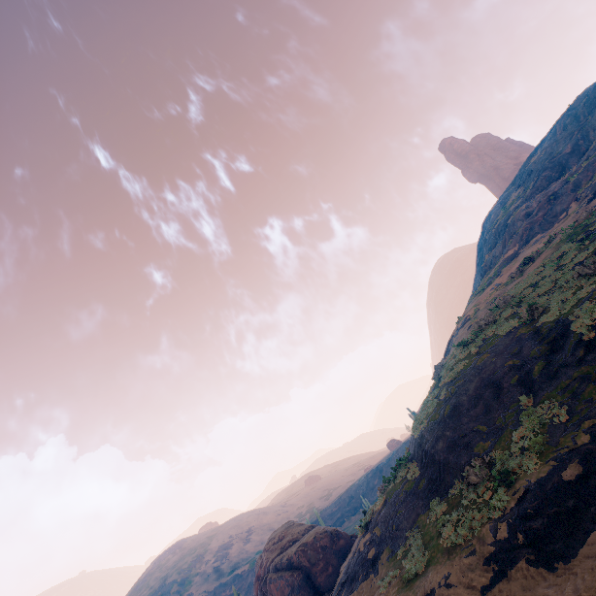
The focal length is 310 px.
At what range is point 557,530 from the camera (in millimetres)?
7413

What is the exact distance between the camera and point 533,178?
4112 centimetres

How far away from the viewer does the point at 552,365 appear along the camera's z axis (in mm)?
11262

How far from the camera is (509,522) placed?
27.0 feet

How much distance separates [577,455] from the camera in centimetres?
816

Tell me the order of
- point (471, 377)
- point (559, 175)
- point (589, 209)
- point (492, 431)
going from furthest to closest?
point (559, 175) → point (589, 209) → point (471, 377) → point (492, 431)

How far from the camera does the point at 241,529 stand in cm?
7284

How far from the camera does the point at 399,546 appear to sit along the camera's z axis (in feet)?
40.3

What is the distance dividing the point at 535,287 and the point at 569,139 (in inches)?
1322

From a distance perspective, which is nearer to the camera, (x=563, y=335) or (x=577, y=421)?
(x=577, y=421)

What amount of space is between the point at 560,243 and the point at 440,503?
1871 centimetres

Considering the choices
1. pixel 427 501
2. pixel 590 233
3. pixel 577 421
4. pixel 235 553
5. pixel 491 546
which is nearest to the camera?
pixel 491 546

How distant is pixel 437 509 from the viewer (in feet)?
37.5

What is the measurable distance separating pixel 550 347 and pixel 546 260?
10.3m

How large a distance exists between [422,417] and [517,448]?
6919mm

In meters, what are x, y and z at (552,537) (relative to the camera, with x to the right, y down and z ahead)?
(6.16, 5.77, 7.40)

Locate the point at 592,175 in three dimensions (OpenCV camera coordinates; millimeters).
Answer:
(27367, -11360, 28412)

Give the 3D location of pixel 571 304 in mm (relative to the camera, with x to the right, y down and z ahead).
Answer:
(11275, 270, 12627)

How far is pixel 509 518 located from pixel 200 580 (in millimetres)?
74385

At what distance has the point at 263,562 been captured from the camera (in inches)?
866

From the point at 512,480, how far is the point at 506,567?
2.12m

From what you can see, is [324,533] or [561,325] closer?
[561,325]
